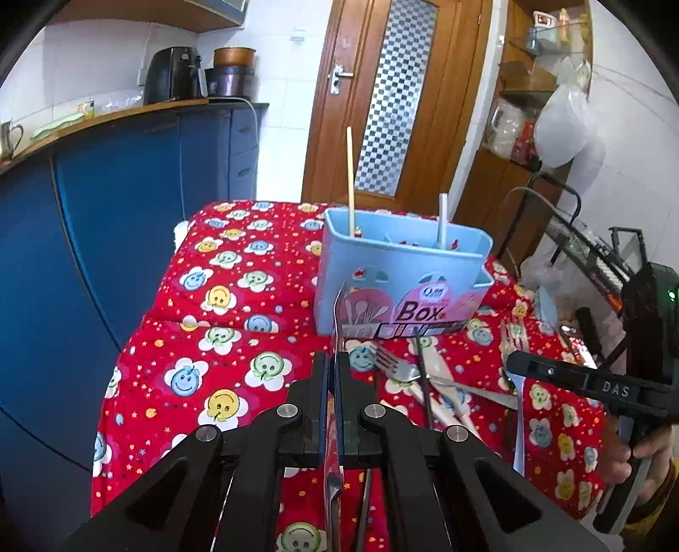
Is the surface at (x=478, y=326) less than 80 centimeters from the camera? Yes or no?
Yes

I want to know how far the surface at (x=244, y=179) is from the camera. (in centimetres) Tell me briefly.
The depth is 127 centimeters.

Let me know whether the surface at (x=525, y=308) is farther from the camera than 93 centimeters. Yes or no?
No

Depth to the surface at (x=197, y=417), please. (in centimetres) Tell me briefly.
Somewhere near 17 centimeters.

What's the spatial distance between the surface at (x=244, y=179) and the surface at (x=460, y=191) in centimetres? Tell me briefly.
About 124 centimeters.

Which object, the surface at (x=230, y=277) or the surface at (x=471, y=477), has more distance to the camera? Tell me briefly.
The surface at (x=230, y=277), I'd say.

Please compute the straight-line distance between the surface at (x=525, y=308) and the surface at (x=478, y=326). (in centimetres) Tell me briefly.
That's roughly 14 centimeters.

